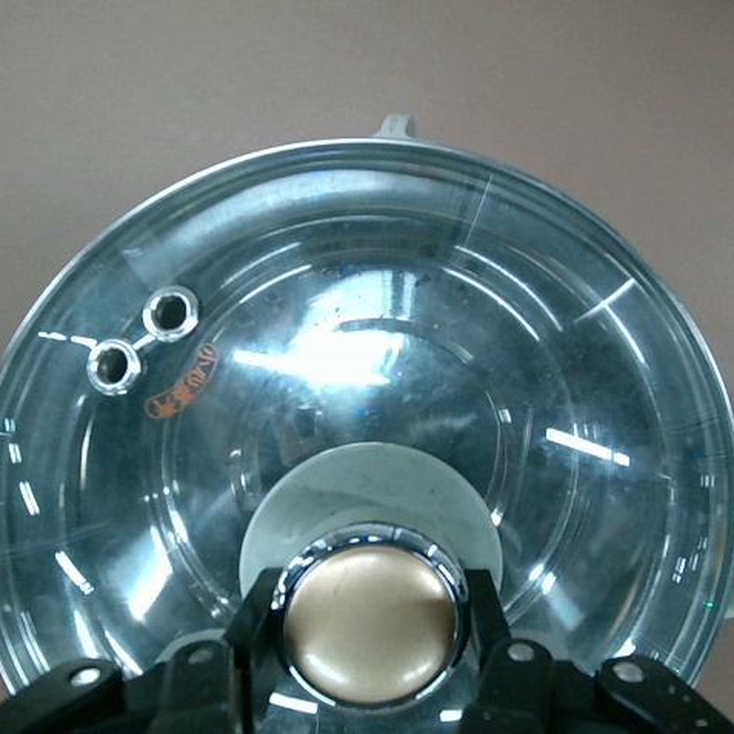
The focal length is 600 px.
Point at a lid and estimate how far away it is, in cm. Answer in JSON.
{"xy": [379, 354], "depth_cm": 21.5}
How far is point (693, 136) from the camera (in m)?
0.320
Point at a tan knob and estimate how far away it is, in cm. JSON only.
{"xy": [373, 617], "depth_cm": 13.1}
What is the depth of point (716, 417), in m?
0.201
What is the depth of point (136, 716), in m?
0.104
